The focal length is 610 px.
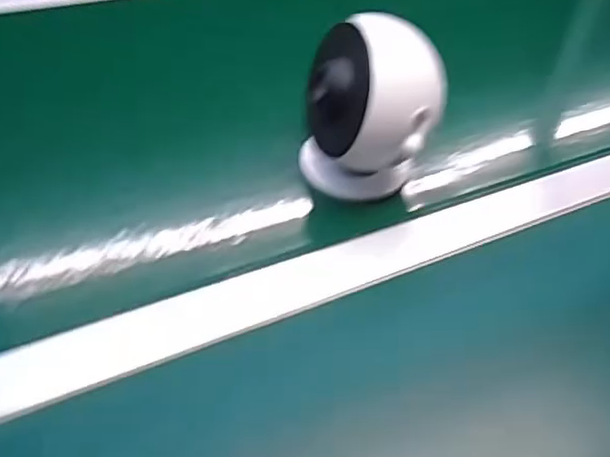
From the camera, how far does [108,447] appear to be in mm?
431

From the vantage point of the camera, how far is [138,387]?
449 millimetres

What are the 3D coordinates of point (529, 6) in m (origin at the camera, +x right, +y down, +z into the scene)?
(0.439, -0.433, 1.134)

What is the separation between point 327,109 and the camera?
0.46m

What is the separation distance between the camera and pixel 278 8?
1.02m

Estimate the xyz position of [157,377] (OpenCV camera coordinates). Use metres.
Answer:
(-0.106, 0.108, 0.462)

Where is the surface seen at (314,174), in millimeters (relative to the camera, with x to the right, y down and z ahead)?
(9, -45, 510)

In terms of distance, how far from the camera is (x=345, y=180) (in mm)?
508

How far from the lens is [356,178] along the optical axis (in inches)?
19.97

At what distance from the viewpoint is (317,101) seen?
45.9 cm

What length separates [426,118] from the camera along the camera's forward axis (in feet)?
1.43

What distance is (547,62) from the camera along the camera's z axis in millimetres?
1195
